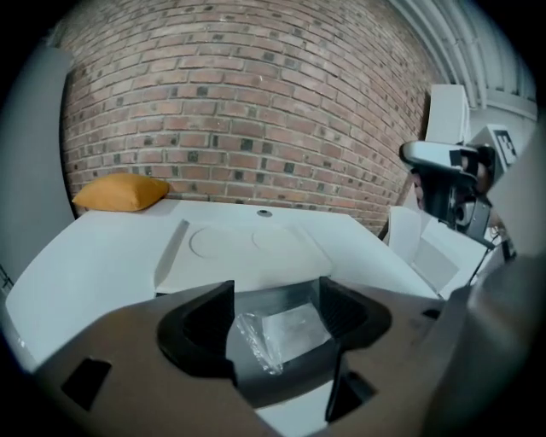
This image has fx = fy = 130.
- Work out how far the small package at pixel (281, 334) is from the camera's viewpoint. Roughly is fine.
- It's about 141 mm away.
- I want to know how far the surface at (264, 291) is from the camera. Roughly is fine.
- I'd say 163 mm.
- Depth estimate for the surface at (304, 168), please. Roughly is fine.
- 520 mm from the camera.
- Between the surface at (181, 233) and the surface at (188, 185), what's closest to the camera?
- Should be the surface at (181, 233).
